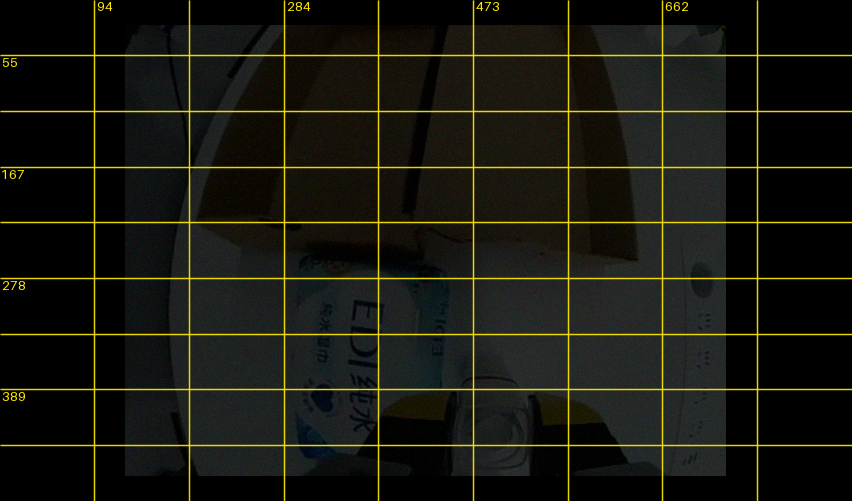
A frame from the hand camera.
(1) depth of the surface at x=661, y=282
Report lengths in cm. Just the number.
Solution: 20.2
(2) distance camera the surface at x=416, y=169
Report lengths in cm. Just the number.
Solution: 23.6
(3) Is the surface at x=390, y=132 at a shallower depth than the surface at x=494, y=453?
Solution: No
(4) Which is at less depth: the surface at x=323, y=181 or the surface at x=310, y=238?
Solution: surface at x=310, y=238
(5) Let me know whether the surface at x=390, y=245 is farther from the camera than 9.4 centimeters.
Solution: Yes
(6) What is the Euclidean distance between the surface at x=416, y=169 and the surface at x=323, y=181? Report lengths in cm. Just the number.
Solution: 8.3
